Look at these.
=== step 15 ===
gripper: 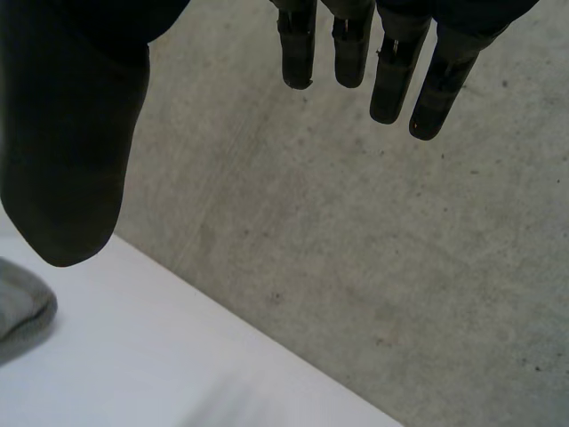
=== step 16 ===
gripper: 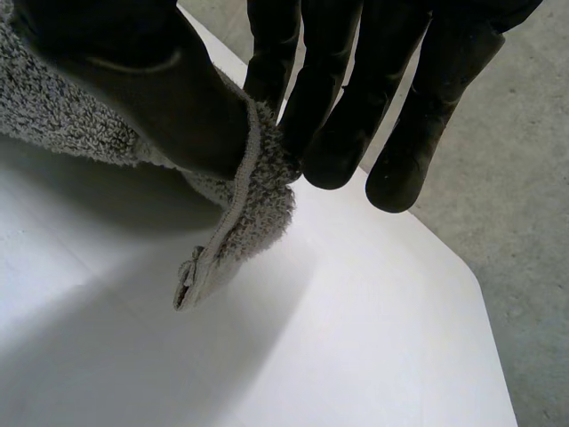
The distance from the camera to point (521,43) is 51.7 centimetres.
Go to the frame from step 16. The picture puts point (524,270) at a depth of 61.2 centimetres.
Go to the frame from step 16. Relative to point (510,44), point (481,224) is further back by 9.3 centimetres.
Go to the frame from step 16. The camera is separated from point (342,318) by 27.0 centimetres.
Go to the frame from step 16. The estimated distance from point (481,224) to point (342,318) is 46.6 centimetres.
